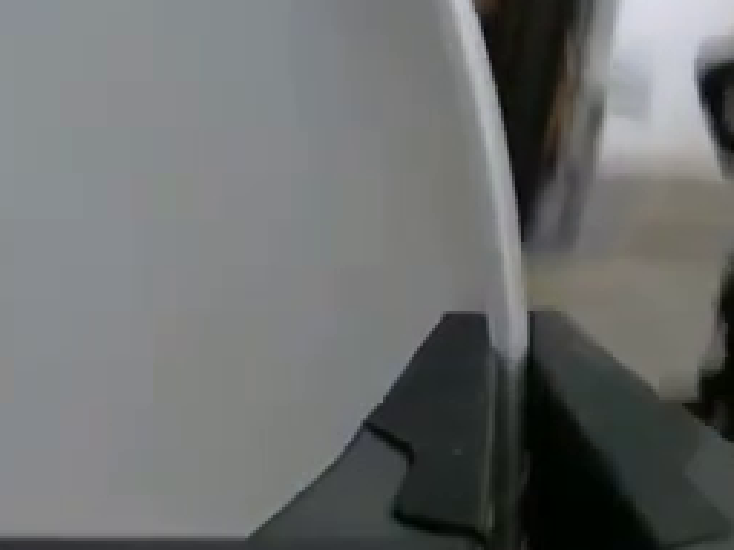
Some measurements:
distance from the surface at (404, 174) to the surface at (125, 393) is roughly 6.5 centimeters
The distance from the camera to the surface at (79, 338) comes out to 15.3 centimeters.
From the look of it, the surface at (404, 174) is 11.2 centimeters from the camera.
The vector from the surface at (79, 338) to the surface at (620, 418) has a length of 10.2 centimeters.
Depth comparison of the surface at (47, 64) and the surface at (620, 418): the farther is the surface at (47, 64).
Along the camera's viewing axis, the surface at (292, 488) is 13.4 centimeters out.
